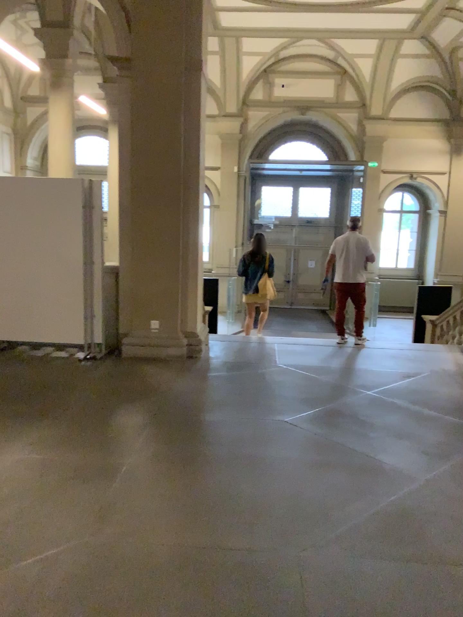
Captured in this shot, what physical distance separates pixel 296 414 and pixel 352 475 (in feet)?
3.38

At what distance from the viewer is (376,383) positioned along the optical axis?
4.99m

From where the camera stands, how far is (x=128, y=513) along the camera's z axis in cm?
266

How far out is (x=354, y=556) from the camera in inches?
93.5

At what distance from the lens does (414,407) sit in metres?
4.34

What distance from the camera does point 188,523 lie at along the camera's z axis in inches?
102

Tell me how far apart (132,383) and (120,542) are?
2.44m

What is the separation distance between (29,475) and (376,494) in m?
2.03

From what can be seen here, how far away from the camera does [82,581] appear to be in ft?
7.08

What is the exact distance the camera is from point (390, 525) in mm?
2635

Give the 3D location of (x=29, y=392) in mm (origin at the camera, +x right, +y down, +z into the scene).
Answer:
(-1732, 734, 4363)

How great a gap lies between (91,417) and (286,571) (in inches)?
85.1

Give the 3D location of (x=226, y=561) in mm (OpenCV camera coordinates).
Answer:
(-26, 1147, 2307)

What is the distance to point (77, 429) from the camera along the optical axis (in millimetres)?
3697

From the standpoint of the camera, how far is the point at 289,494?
290 cm

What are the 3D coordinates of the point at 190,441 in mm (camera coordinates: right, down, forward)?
(-292, 936, 3572)
